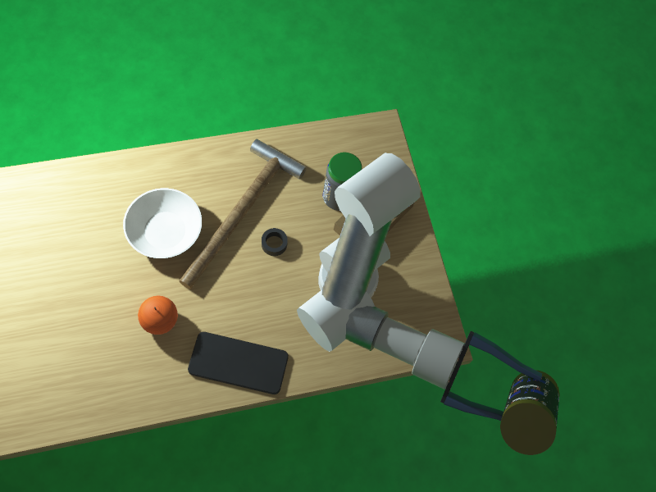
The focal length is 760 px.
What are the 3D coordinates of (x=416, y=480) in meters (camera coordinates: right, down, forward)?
(0.217, 0.579, 1.874)

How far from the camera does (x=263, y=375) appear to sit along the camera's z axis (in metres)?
1.28

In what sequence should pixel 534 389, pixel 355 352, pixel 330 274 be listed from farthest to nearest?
pixel 355 352 > pixel 330 274 > pixel 534 389

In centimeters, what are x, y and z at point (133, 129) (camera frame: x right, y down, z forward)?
(-56.5, -33.7, 220.4)

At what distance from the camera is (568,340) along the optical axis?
80.79 inches

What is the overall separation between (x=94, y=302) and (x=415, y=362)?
58.8cm

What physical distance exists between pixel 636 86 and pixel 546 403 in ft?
5.76

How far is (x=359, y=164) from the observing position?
132.9 cm

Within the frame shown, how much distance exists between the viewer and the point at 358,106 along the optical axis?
7.540 ft

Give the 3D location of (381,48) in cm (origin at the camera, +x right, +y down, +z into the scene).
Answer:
(16.9, -62.0, 239.0)

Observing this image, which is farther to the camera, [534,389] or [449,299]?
[449,299]

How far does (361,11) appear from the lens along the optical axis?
8.017 feet

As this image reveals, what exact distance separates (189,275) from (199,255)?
0.04 meters

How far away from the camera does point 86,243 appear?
4.451ft

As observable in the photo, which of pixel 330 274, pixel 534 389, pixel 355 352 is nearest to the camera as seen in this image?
pixel 534 389

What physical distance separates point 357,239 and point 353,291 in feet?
0.27

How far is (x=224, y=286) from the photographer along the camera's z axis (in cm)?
134.5

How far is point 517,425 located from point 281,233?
1.916 ft

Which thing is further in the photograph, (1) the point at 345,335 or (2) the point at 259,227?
(2) the point at 259,227

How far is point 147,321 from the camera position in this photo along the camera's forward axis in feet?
4.11

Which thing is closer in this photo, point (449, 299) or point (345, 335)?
point (345, 335)

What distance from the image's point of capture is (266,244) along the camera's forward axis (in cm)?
136.2

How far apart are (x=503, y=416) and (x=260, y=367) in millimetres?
469
